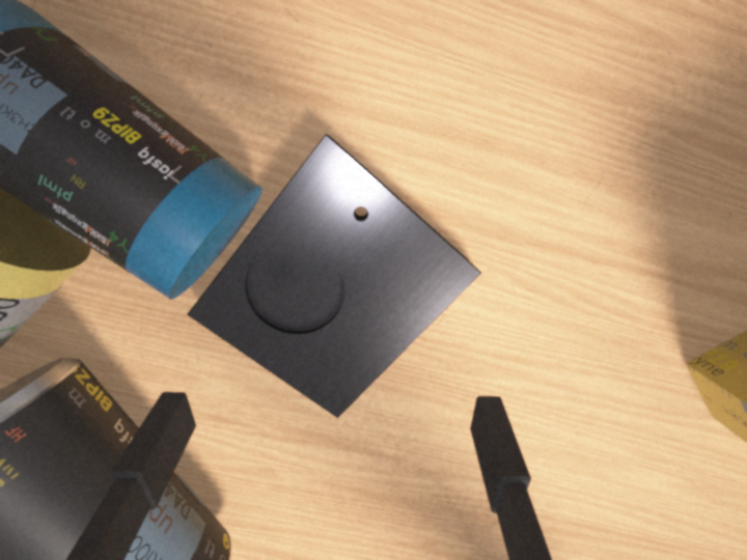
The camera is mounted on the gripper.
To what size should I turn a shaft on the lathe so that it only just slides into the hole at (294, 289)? 3.9 centimeters
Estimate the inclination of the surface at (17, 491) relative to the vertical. 52 degrees
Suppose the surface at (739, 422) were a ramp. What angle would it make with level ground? 90 degrees
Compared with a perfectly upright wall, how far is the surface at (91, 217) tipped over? 76 degrees
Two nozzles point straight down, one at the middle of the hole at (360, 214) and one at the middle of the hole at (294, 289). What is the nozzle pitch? 4.0 centimeters
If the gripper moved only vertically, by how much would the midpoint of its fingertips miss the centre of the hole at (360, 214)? 4.4 centimeters
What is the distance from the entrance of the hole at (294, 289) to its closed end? 0.3 centimeters
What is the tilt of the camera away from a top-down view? 19 degrees
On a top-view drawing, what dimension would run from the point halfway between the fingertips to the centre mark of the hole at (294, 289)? 2.4 centimeters
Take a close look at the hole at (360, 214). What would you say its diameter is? 0.6 centimeters
